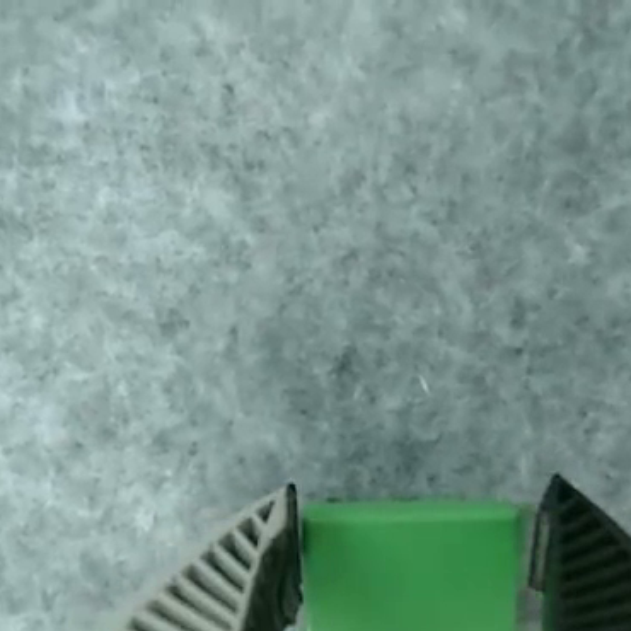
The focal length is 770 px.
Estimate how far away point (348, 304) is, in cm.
13.0
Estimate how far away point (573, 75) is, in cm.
13.0
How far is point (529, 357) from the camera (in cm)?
13.5
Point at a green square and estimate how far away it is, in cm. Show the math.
Pixel: (410, 584)
Endpoints: (306, 613), (514, 613)
Span in pixels = 514 - 306 = 208 px
True span ≈ 3.4 cm
Distance = focal length · true span / span in pixels = 770 · 3.4 / 208 = 12.6 cm
